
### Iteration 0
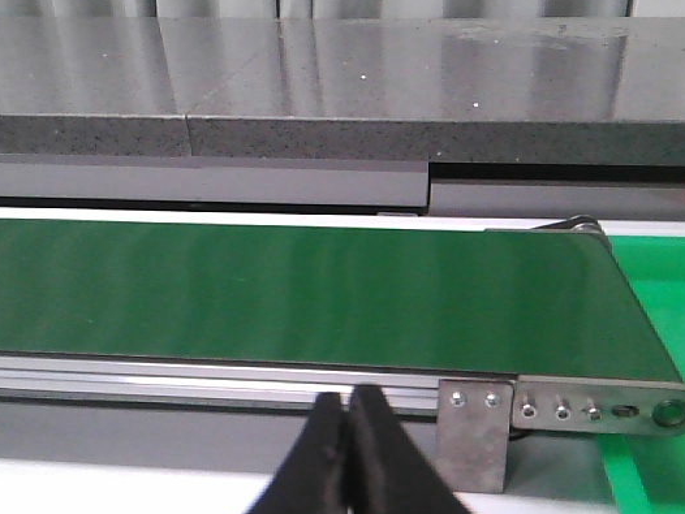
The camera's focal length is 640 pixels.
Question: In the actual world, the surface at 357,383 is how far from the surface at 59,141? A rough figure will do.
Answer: 435mm

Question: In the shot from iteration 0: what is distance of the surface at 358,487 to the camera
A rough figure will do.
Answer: 91mm


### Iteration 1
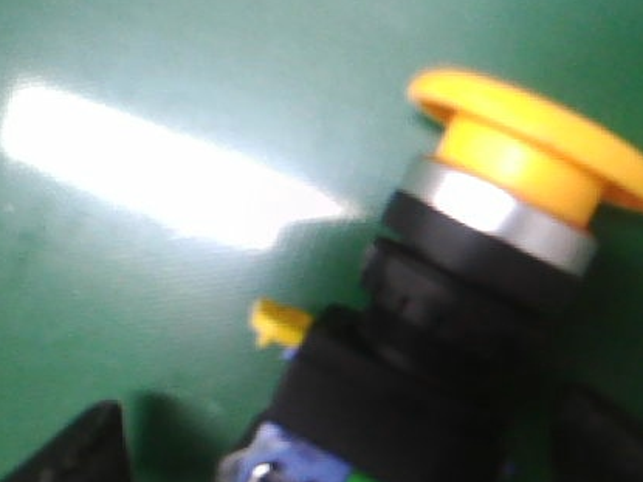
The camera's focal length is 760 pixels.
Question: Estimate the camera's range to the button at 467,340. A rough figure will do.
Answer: 93mm

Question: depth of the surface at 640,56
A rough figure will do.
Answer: 119mm

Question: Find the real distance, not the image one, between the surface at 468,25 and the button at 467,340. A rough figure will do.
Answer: 55mm


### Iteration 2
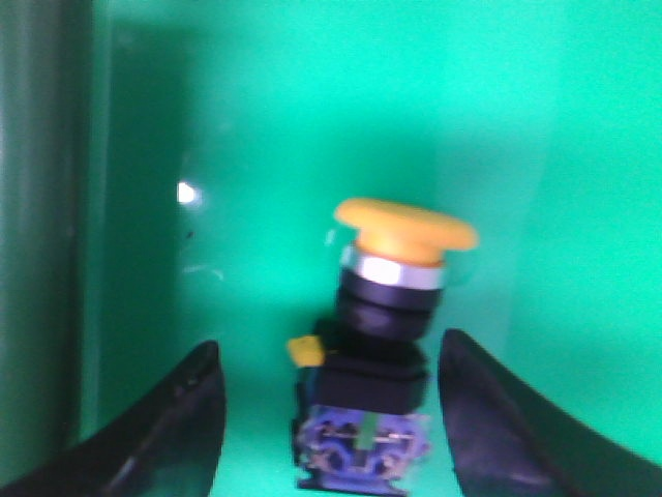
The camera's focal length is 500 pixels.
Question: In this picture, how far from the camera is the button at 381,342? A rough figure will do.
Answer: 119mm

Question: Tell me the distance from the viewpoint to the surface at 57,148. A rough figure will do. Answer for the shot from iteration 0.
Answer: 602mm

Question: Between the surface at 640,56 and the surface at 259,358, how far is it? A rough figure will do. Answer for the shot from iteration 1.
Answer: 78mm


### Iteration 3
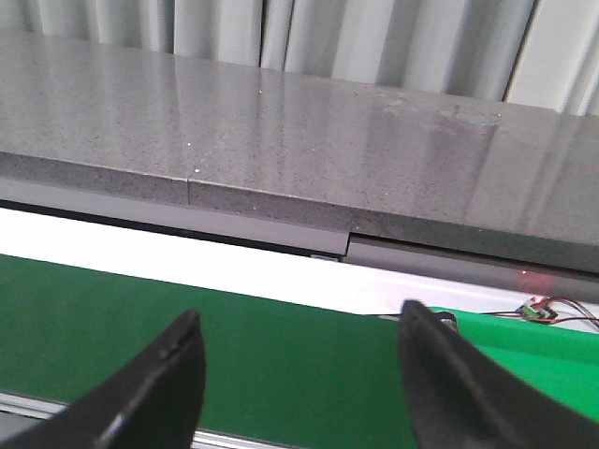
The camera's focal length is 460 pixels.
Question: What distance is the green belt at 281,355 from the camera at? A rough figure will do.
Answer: 396mm

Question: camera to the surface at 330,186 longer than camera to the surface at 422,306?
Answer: yes

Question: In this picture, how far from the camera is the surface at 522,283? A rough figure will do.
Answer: 606mm

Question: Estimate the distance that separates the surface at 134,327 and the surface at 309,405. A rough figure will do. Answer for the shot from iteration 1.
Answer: 42mm

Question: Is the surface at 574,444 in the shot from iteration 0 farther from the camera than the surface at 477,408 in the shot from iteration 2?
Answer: yes

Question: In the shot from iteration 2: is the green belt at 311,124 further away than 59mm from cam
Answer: yes

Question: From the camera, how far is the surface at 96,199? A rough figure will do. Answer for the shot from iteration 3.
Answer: 640mm

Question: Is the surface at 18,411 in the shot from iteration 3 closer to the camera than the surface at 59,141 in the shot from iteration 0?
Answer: yes

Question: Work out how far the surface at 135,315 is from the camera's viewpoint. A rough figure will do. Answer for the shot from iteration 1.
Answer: 126mm

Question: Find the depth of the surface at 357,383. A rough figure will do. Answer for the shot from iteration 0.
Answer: 298mm

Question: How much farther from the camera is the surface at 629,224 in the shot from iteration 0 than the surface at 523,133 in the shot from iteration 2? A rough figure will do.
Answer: 429mm

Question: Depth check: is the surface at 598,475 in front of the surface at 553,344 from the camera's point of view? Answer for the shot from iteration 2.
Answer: yes

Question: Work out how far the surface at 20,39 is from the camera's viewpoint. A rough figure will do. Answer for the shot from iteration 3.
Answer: 1085mm

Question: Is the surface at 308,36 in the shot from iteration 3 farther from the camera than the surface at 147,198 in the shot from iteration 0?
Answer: yes

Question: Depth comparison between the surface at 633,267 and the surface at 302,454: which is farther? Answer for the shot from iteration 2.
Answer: the surface at 633,267

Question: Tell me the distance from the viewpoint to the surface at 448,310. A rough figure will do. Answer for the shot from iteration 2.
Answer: 142mm

